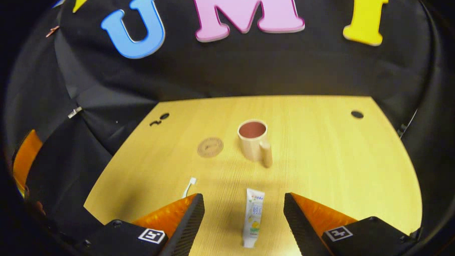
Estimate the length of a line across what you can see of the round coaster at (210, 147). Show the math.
True span: about 8.9 cm
Edge pixels: (197, 151), (222, 143)
Apparent span = sqrt((222 - 197)^2 + (151 - 143)^2) = 26 px
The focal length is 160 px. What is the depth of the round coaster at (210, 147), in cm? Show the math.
Depth = focal length * true span / apparent span = 160 * 8.9 / 26 = 54.8 cm
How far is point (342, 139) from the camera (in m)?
0.430
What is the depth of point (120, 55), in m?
0.520
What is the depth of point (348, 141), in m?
0.419
